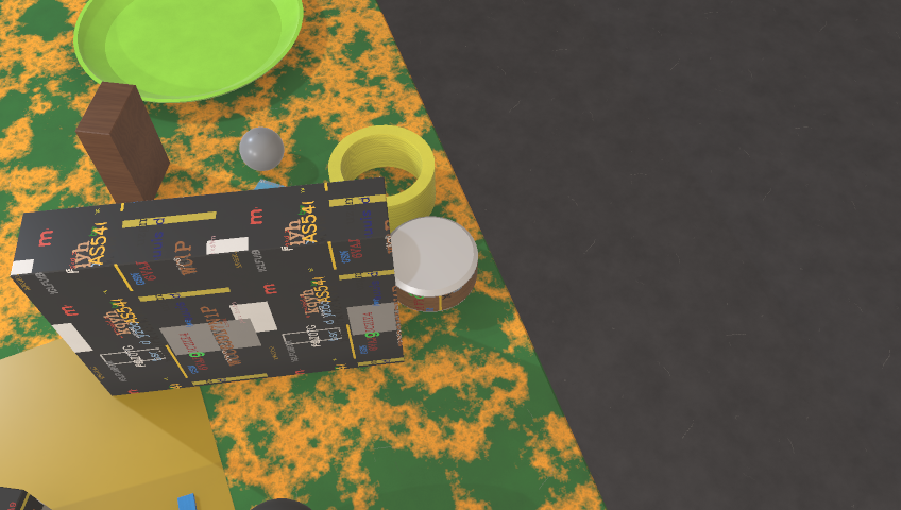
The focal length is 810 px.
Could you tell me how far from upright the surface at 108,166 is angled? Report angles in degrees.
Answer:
0°.
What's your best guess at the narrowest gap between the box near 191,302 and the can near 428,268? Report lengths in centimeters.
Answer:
0.5 centimeters.
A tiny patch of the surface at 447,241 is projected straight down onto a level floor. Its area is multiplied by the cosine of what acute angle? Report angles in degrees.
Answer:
0°.
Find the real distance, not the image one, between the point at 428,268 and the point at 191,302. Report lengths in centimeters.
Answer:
21.1 centimeters.
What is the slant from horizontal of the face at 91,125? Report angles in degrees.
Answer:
1°.
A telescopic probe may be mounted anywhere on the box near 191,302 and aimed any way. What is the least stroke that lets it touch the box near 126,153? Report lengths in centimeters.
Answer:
14.1 centimeters.
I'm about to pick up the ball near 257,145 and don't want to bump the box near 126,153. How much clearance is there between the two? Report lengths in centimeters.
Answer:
7.5 centimeters.
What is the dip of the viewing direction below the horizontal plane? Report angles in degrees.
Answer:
56°.
